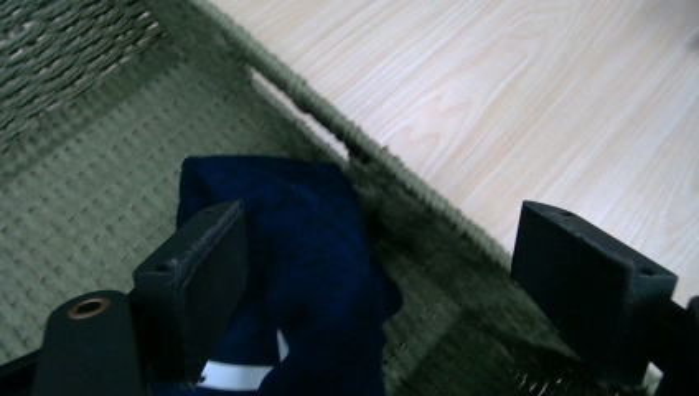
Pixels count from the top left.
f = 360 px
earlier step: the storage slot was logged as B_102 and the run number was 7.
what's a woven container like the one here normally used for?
it's normally used for holding or storing things like laundry.
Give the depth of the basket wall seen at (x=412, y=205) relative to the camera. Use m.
The depth at the basket wall seen at (x=412, y=205) is 0.153 metres.
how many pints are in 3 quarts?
there are 6 pints in 3 quarts.
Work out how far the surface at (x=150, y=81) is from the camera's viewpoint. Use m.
From where the picture was taken, the surface at (x=150, y=81) is about 0.295 metres away.
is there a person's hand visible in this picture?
no, there's no hand in view.
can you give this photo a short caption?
a gripper reaching over dark blue fabric in a woven basket.
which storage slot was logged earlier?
the storage slot was logged as B_102.
